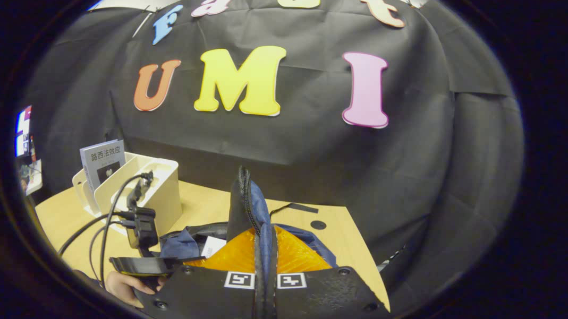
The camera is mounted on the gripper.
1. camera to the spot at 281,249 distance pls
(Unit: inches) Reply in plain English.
The camera is separated from the spot at 281,249 by 4.0 in.
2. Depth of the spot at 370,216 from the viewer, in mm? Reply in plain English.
The range from the camera to the spot at 370,216 is 620 mm.
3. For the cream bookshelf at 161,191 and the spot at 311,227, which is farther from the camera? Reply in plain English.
Of the cream bookshelf at 161,191 and the spot at 311,227, the more remote from the camera is the spot at 311,227.
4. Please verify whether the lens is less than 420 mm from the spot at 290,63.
No.
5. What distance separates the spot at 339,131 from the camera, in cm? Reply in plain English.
From the lens, the spot at 339,131 is about 55.9 cm away.
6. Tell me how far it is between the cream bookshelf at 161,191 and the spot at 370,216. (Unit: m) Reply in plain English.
The real-world distance between the cream bookshelf at 161,191 and the spot at 370,216 is approximately 0.733 m.
